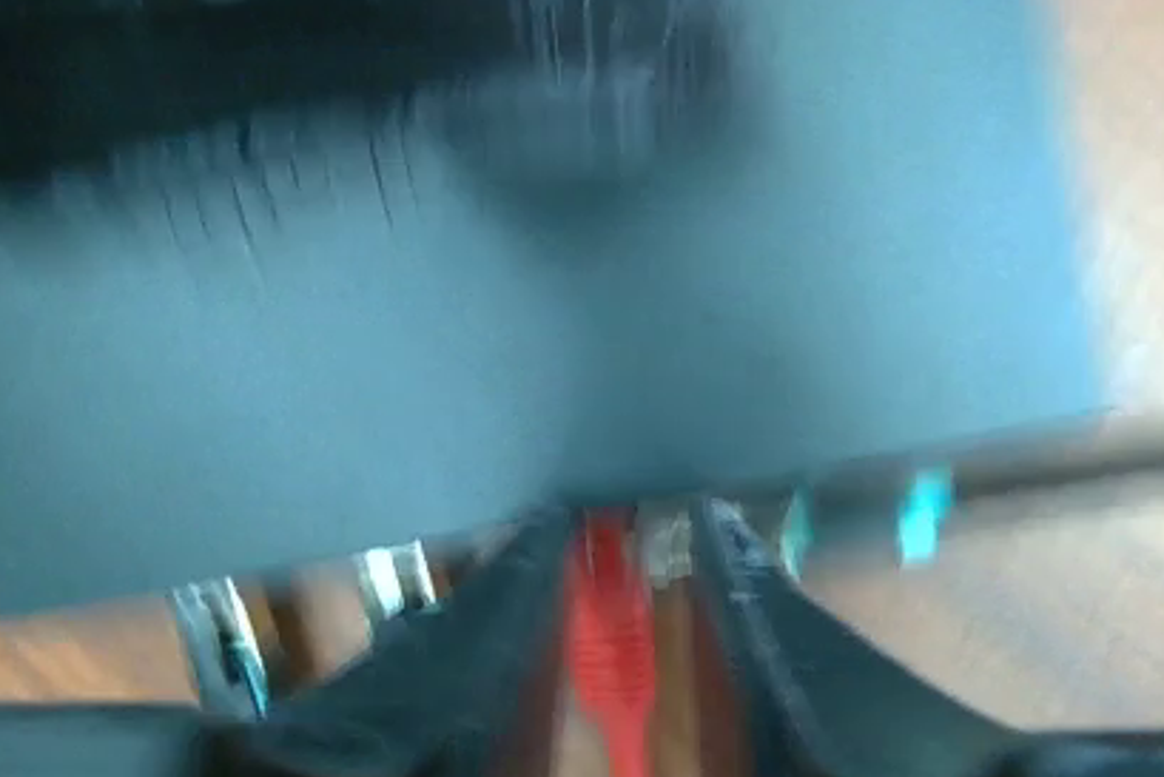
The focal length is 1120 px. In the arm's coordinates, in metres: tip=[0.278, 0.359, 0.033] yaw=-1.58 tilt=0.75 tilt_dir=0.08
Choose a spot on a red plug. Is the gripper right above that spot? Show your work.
Red plug: at (613, 604)
Going straight down, the gripper lands at: (621, 522)
Error right in the picture ≈ -0.002 m
Error up in the picture ≈ -0.014 m
Picture right, in the arm's axes = (cos(yaw), sin(yaw)) = (cos(-1.58), sin(-1.58)) = (-0.009, -1.000)
Picture up, in the arm's axes = (-sin(yaw), cos(yaw)) = (1.000, -0.009)
Move = error right × picture right + error up × picture up = -0.002 × (-0.009, -1.000) + (-0.014) × (1.000, -0.009) = (-0.014, 0.002) m
Goal = tip + move = (0.278, 0.359) + (-0.014, 0.002) = (0.264, 0.361) m
Length of the move = √((-0.014)² + 0.002²) = 0.014 m
Lined up (within 0.02 m)? 0.014 < 0.02, so yes
